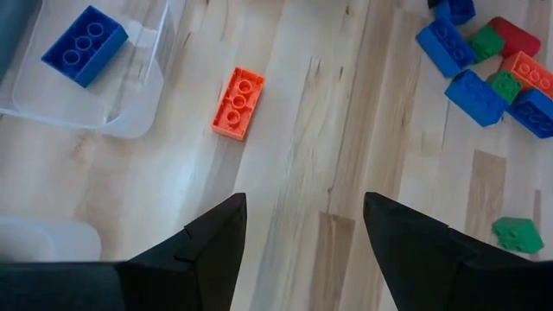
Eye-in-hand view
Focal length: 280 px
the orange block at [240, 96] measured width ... 1.3 inches.
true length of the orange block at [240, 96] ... 2.6 inches.
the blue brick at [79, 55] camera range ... 9.5 inches.
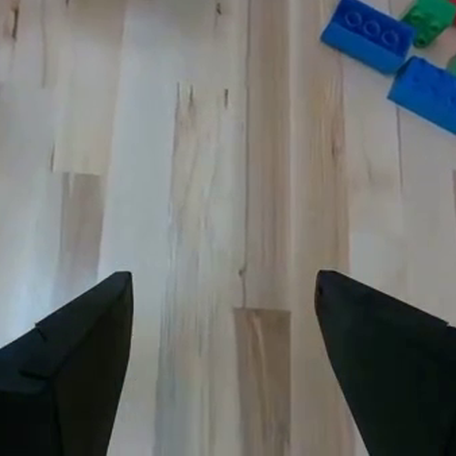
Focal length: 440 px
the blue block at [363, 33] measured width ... 1.5 inches.
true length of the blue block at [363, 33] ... 2.5 inches.
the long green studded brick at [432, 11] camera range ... 13.2 inches.
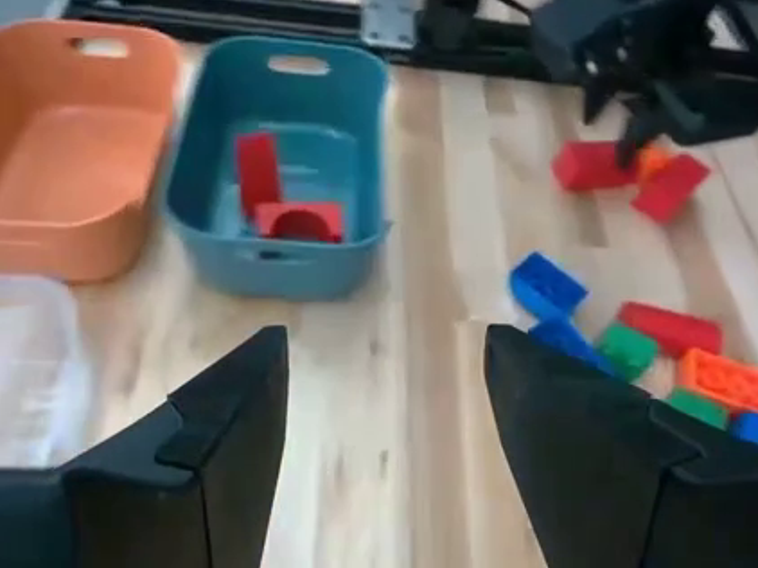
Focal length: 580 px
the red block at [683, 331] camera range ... 15.5 inches.
